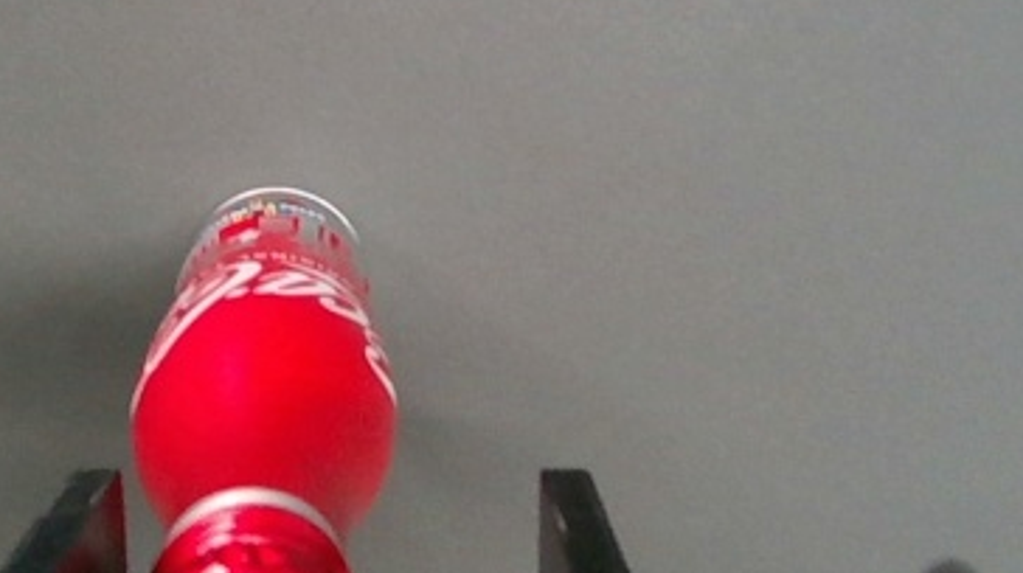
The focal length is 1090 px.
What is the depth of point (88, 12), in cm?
29.6
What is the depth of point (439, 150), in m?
0.313
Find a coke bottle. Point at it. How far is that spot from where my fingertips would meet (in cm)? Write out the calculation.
Where the fingertips would meet: at (315, 517), depth ≈ 15.5 cm
Coke bottle: at (262, 397), depth ≈ 17.3 cm
Ahead = object depth − fingertip depth = 17.3 − 15.5 = 1.8 cm
Right of the fingertips ≈ -1.0 cm
Down from the fingertips ≈ -1.3 cm
Total distance = √(ahead² + right² + down²) = √(1.8² + (-1.0)² + (-1.3)²) = 2.4 cm
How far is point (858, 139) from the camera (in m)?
0.326
